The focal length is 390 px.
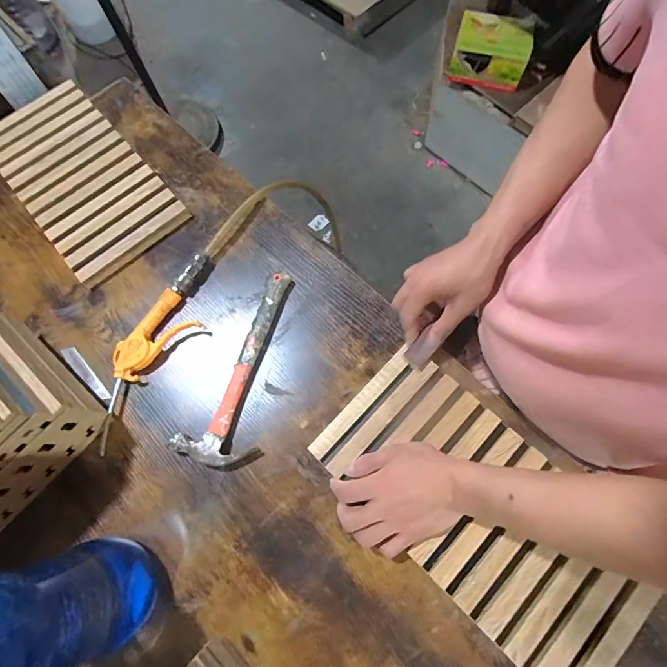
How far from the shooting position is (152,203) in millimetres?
588

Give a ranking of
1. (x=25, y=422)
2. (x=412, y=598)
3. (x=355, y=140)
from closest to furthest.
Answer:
(x=25, y=422) < (x=412, y=598) < (x=355, y=140)

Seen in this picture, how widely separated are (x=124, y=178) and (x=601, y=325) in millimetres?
656

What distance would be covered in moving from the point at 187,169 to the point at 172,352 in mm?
307

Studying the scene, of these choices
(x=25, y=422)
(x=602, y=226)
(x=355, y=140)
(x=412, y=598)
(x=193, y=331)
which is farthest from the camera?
(x=355, y=140)

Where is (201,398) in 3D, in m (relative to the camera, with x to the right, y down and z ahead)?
(-0.175, 0.086, 0.512)

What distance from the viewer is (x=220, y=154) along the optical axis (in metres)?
1.795

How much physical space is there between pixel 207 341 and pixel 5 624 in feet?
1.088

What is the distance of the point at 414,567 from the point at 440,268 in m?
0.341

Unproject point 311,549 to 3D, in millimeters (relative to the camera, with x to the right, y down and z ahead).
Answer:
(-26, 251, 448)

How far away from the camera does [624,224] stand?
0.241 metres

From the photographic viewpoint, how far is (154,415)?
50.2 centimetres

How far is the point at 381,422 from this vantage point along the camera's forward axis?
0.465 meters

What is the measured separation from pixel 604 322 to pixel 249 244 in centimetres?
46.2

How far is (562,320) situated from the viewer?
312mm

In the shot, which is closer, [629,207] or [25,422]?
[629,207]

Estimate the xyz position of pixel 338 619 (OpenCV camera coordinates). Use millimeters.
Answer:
(6, 313, 423)

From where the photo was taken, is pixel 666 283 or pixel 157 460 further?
pixel 157 460

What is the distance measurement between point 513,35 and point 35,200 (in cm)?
149.6

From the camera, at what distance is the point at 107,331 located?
544 millimetres

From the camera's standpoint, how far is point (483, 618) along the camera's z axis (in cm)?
40.0

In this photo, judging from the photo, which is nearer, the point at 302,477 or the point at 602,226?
the point at 602,226

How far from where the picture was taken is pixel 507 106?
1385mm
